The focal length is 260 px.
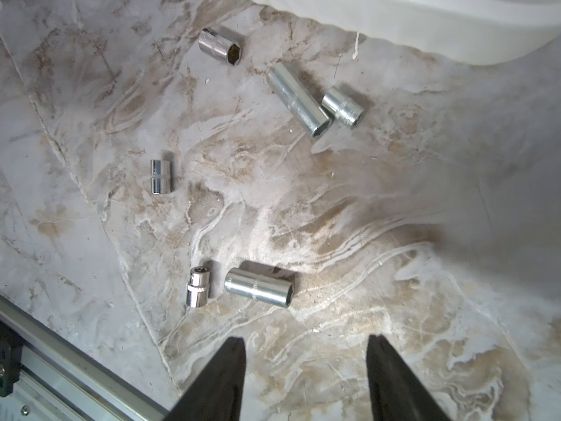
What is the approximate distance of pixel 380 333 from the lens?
0.17 m

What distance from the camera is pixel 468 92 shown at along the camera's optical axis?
0.433 feet

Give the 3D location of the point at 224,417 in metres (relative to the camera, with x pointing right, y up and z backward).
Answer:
(-0.016, -0.058, -0.081)

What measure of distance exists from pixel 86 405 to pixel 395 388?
0.35m

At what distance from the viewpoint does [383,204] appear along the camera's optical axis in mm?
156

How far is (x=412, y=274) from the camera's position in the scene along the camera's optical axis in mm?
154

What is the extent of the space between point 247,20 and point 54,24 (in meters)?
0.20

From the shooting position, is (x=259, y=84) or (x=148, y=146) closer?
(x=259, y=84)

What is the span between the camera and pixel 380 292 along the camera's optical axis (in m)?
0.16

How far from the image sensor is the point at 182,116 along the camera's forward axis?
0.684 feet

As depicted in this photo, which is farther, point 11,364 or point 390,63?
point 11,364

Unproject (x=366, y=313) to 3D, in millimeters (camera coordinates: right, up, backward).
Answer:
(58, -64, -168)

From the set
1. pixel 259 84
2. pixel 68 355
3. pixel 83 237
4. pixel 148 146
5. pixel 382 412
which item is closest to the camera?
pixel 382 412

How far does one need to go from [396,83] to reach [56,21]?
30.4 cm

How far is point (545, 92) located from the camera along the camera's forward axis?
11.8 cm

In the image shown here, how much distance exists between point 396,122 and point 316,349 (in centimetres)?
15.4

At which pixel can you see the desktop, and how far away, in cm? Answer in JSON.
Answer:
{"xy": [461, 213], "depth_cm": 14.0}

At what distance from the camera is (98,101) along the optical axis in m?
0.24
